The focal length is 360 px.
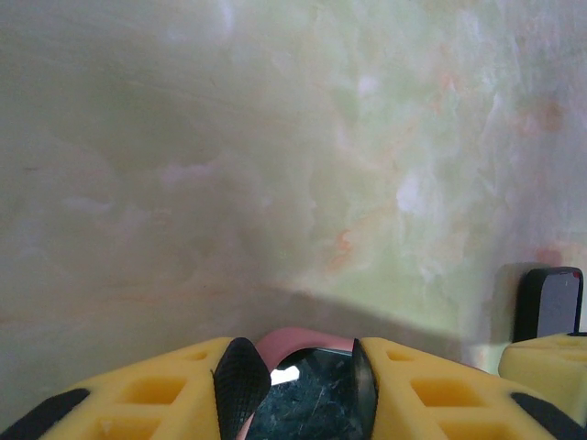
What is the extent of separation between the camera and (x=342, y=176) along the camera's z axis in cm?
12.2

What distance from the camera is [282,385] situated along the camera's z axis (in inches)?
3.86

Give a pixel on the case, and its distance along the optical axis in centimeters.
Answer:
[548, 302], 21.0 centimeters

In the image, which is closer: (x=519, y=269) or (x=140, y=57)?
(x=140, y=57)

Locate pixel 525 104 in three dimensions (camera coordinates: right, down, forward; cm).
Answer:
(13.2, -6.6, 20.4)

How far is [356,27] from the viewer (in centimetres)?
12.2

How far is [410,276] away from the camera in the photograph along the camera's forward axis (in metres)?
0.148

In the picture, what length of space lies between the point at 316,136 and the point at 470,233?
10.5cm

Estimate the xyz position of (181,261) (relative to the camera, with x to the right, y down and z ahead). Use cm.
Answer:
(-2.8, 1.1, 9.1)

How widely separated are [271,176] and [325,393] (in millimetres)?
67

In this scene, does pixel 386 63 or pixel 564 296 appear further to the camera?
pixel 564 296

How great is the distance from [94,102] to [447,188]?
140 millimetres

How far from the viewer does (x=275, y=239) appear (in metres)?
0.108

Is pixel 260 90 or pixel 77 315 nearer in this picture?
pixel 77 315

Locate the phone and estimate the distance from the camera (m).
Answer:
[307,390], 0.104 m

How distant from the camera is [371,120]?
129 millimetres

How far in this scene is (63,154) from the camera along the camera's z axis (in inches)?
2.94

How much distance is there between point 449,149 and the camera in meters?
0.160

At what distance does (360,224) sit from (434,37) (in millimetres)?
87
